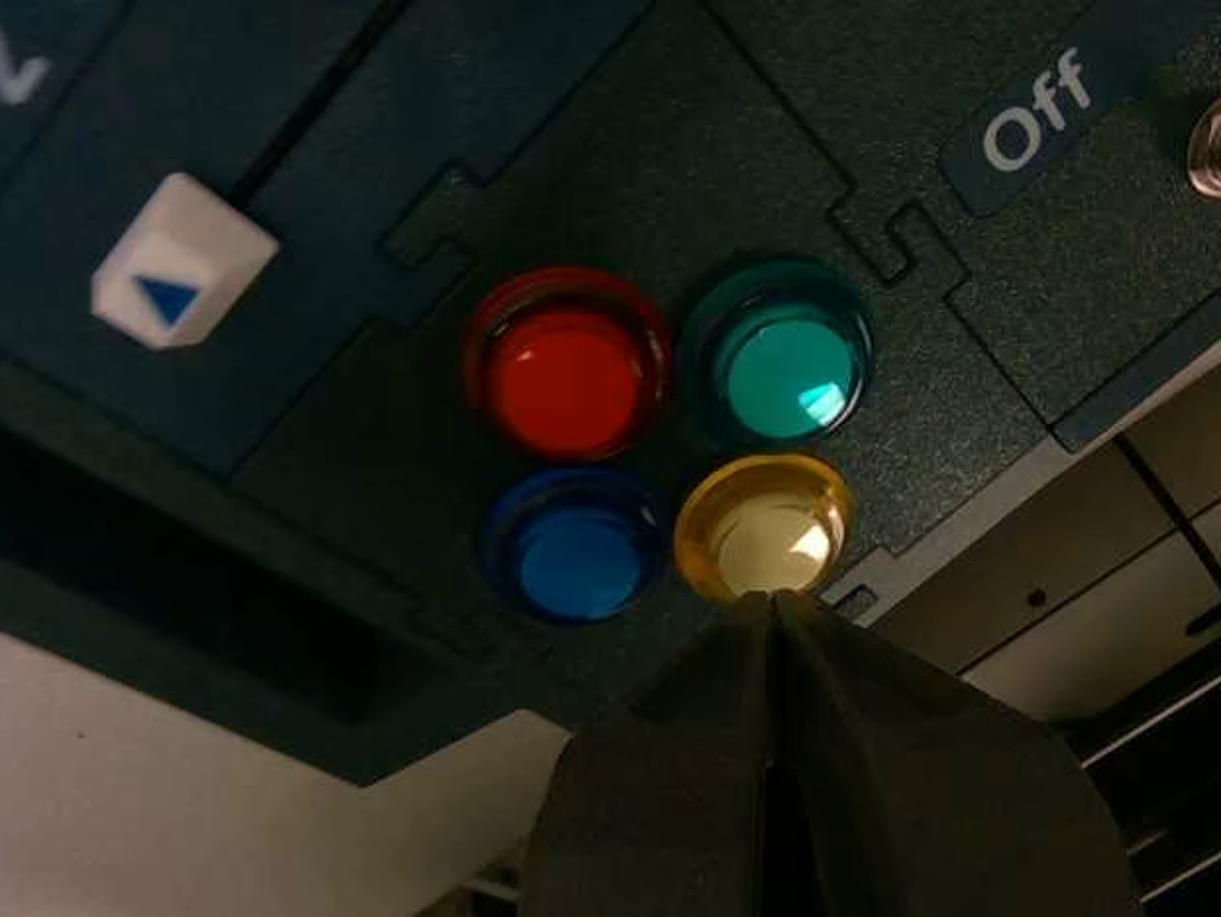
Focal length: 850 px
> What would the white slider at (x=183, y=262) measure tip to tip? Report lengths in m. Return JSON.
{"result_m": 0.020}
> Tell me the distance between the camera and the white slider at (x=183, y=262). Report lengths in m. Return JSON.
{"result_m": 0.100}
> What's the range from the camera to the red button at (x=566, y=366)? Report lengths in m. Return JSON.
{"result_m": 0.122}
